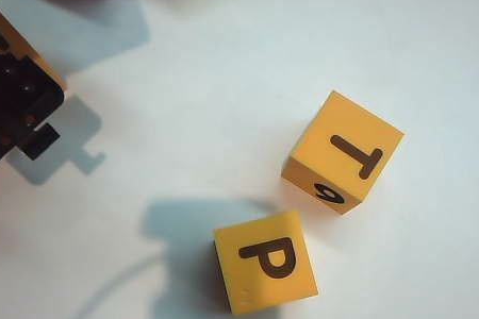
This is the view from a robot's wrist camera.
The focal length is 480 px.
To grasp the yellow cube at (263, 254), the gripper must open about 5 cm.
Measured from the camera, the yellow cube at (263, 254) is 27 cm away.
